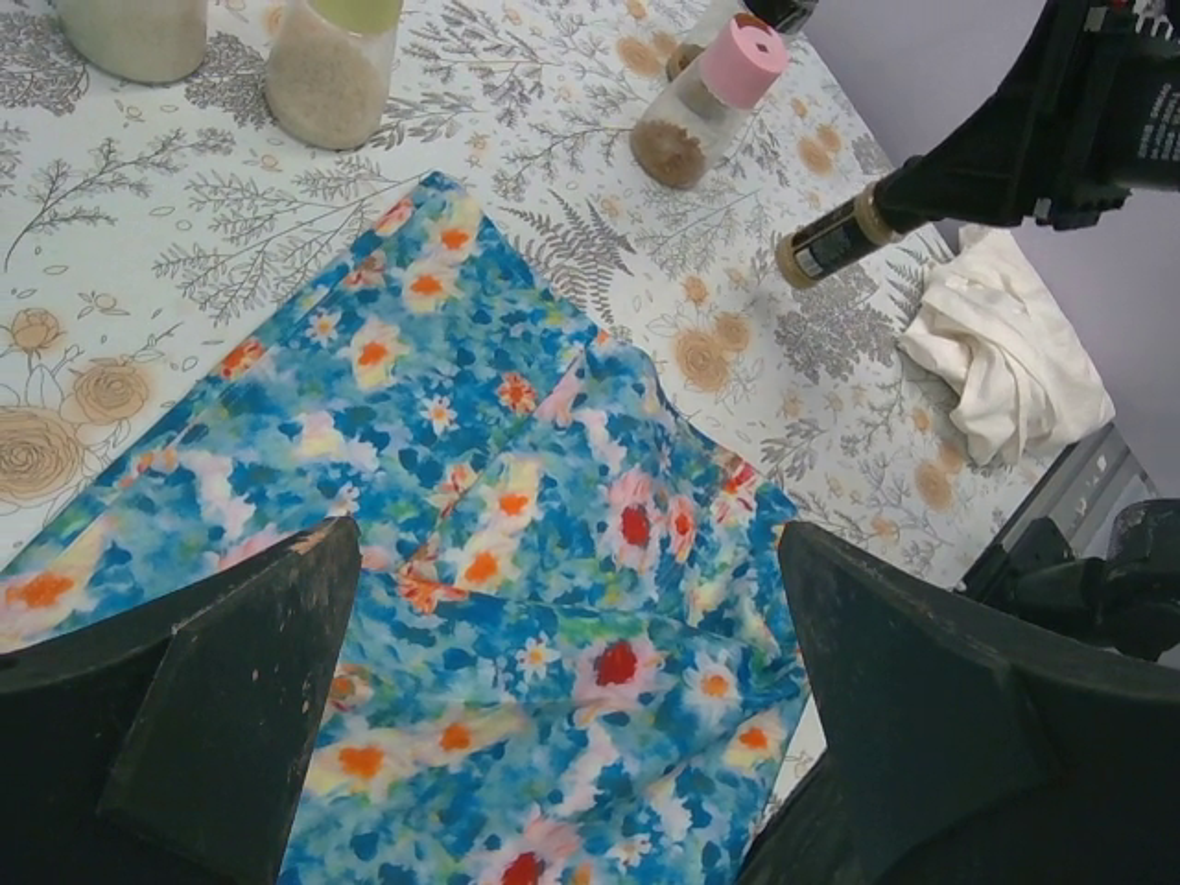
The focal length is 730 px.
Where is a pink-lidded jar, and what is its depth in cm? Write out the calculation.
Pixel: (683, 137)
Endpoints: (678, 77), (741, 125)
Apparent span = sqrt((741 - 678)^2 + (125 - 77)^2) = 79 px
True span: about 5.3 cm
Depth = focal length * true span / apparent span = 730 * 5.3 / 79 = 49.0 cm
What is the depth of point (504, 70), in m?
0.49
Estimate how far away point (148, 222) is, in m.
0.34
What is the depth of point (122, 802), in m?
0.07
